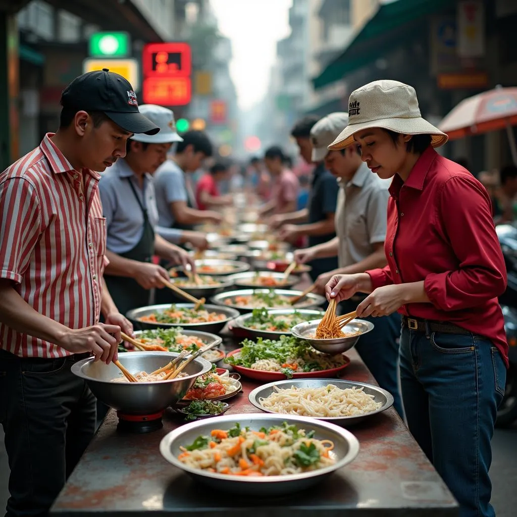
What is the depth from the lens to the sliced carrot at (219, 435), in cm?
224.8
